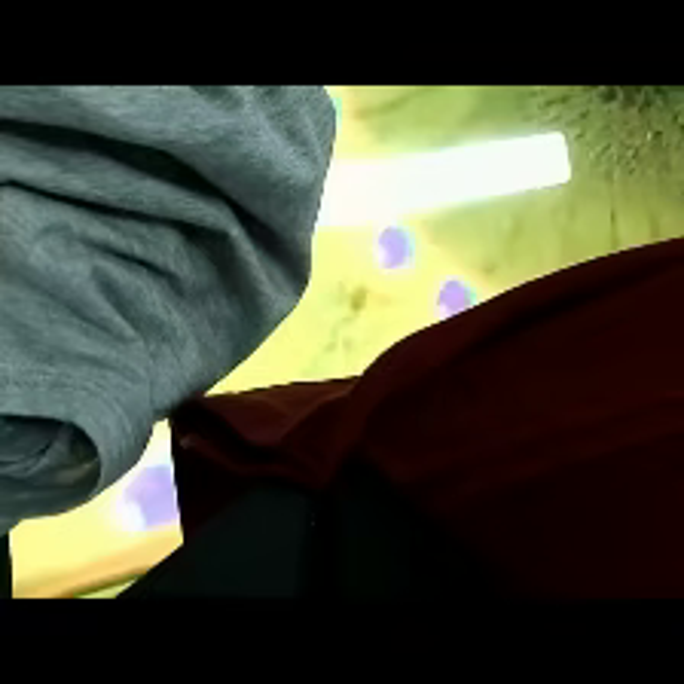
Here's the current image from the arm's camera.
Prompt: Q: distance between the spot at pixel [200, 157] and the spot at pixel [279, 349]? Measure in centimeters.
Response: The distance is about 11 cm.

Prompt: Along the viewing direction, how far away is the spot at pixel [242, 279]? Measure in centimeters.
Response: 31 cm, roughly.

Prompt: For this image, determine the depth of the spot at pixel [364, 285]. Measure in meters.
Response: The camera is 0.36 m from the spot at pixel [364, 285].

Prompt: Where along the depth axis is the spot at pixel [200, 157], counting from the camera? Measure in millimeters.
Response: Looks like 274 mm.

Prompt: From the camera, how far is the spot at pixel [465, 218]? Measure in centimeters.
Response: 37 cm.

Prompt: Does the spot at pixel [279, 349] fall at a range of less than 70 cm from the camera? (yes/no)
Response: yes

